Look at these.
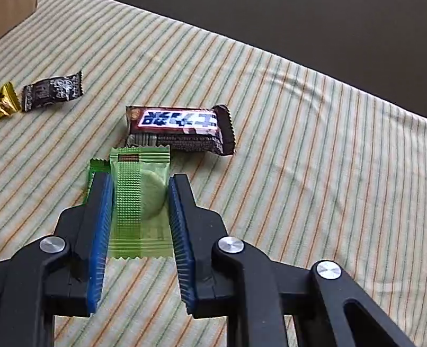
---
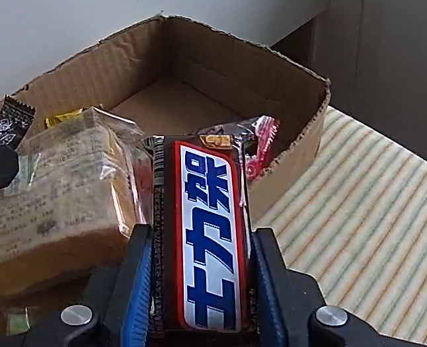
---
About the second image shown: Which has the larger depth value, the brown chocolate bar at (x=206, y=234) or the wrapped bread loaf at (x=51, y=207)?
Farther: the wrapped bread loaf
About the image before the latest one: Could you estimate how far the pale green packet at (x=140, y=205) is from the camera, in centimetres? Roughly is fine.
Looks like 12 centimeters.
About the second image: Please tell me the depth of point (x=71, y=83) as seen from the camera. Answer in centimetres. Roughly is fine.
29 centimeters from the camera.
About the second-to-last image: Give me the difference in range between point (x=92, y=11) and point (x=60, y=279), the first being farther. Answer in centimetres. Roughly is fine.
21 centimeters.
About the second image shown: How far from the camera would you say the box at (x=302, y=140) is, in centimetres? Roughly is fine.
Roughly 22 centimeters.
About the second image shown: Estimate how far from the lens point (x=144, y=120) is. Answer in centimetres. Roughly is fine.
Approximately 31 centimeters.
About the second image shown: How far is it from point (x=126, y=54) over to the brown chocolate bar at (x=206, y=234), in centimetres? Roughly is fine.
It comes to 24 centimeters.
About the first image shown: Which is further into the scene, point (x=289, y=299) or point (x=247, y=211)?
The more distant is point (x=247, y=211).
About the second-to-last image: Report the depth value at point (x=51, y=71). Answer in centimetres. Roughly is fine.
I'd say 24 centimeters.
